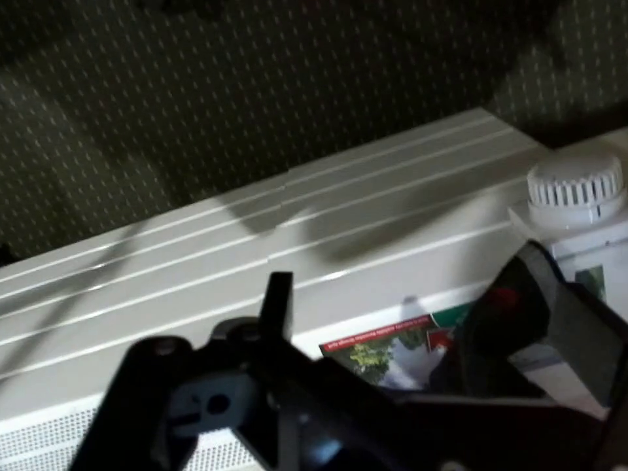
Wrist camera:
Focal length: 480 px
Give a pixel on a thermostat knob, and its distance along the optical axis in inches.
=> (577, 190), 12.4 inches
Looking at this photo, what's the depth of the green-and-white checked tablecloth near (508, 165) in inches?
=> I can't spot any green-and-white checked tablecloth.
